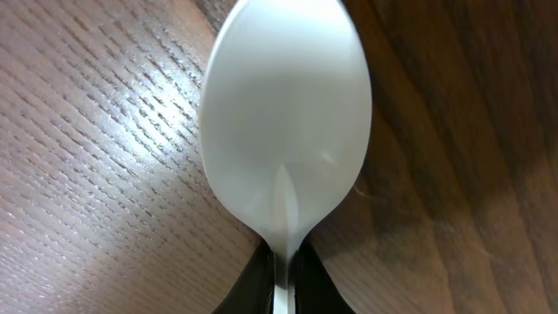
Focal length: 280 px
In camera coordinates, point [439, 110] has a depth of 7.1 cm.
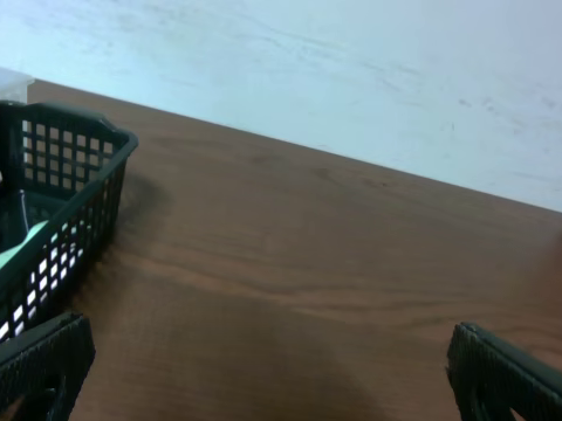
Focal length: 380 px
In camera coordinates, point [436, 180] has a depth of 63.7 cm.
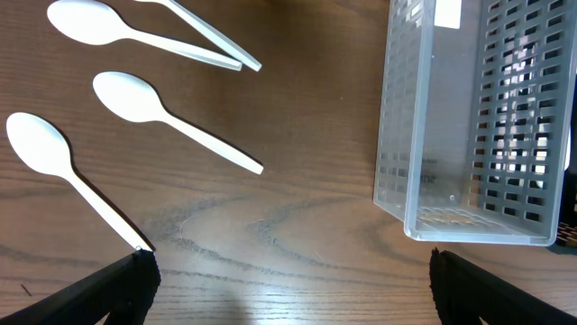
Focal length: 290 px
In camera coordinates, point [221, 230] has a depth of 27.8 cm.
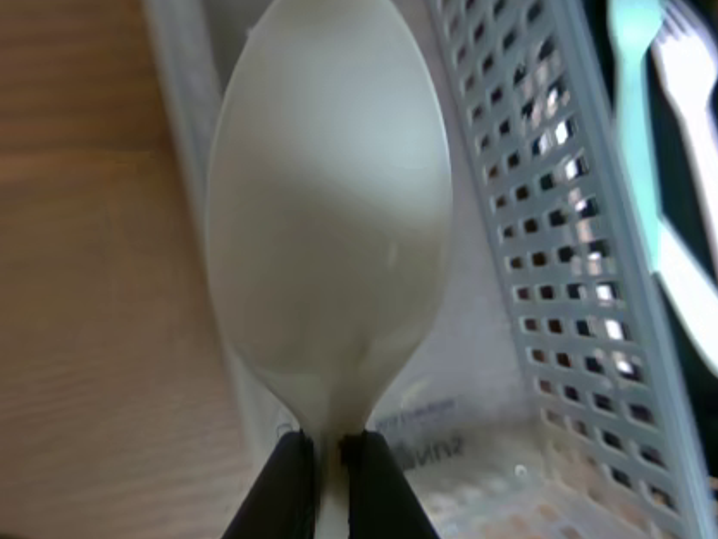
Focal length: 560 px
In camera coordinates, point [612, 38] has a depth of 25.7 cm.
